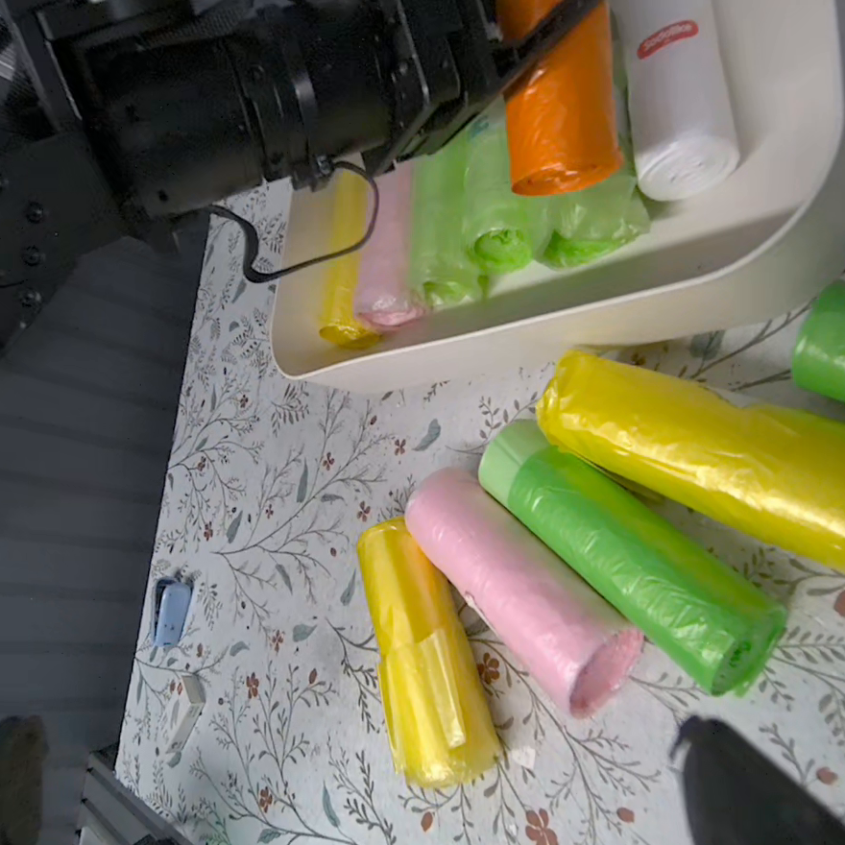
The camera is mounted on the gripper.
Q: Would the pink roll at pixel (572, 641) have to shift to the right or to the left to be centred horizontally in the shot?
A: left
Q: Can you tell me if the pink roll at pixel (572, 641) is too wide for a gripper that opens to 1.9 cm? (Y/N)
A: Y
